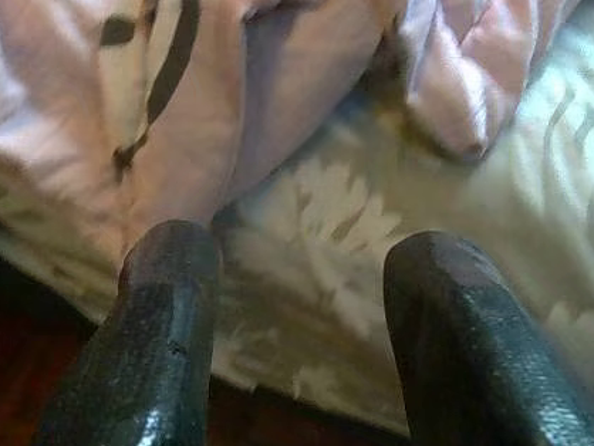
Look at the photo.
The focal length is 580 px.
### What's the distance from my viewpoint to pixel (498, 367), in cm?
About 6.3cm.

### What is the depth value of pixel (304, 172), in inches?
About 11.0in.

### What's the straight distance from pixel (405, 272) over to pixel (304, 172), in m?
About 0.192m.

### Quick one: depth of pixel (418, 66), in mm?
About 249mm.

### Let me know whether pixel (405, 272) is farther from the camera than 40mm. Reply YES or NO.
YES.

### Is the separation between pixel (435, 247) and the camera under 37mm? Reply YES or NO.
NO.

